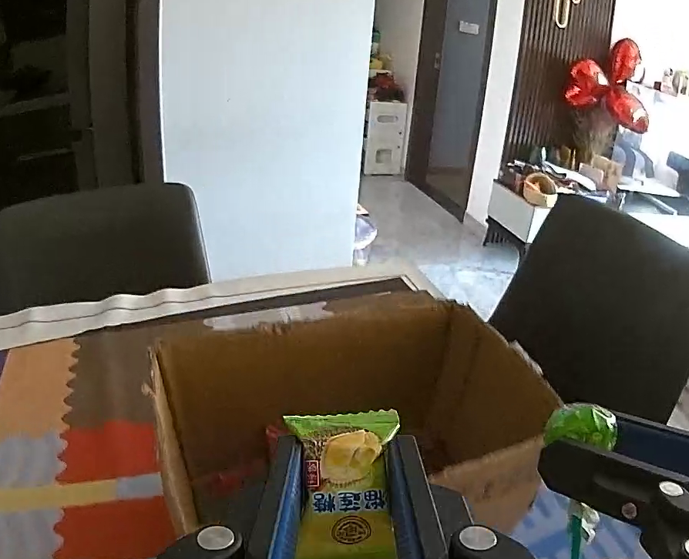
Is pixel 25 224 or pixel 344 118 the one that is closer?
pixel 25 224

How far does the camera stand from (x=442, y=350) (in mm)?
378

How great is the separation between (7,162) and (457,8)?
3.328m

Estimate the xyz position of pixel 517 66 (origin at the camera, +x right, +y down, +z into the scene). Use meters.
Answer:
(0.899, -1.142, 2.204)

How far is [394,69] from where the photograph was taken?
11.670 ft

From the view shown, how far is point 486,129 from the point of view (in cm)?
256.4

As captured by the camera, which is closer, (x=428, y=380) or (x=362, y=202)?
(x=428, y=380)

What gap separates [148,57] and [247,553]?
1.299m

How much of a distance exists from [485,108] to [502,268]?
94.0 centimetres

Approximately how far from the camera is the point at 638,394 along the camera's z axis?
2.098ft

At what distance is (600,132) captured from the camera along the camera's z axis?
234.1 cm

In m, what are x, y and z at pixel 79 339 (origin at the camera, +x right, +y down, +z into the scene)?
(-0.328, 0.068, 0.519)

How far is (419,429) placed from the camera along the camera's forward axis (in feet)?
1.368

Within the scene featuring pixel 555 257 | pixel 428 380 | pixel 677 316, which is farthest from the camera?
pixel 555 257

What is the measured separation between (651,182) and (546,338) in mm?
3045

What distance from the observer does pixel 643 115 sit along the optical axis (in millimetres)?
2099

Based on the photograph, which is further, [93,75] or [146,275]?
[93,75]

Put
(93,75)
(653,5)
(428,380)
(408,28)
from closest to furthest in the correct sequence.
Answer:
1. (428,380)
2. (93,75)
3. (653,5)
4. (408,28)

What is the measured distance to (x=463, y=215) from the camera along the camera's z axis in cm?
295.0

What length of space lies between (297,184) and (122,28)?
28.46 inches

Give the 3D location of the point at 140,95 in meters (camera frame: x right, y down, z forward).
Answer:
(-0.542, -0.508, 1.126)

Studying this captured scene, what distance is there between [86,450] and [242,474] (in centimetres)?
16.0

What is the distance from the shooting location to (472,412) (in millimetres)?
356
